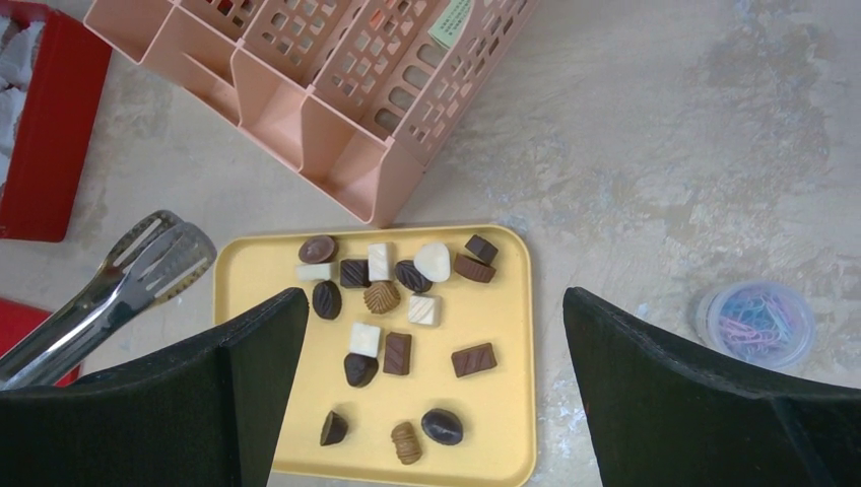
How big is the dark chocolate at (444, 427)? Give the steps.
Real span ≈ 3.4 cm
Edges: (421, 427), (462, 427)
Span in the image = 462 − 421 = 41 px
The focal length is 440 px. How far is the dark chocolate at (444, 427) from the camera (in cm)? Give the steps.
Depth = focal length × real span / span in the image = 440 × 3.4 / 41 = 36.5 cm
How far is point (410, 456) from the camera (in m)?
0.371
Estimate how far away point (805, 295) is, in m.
0.325
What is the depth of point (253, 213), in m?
0.443
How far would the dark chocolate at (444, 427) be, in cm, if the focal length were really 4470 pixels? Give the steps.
Depth = focal length × real span / span in the image = 4470 × 3.4 / 41 = 370.7 cm
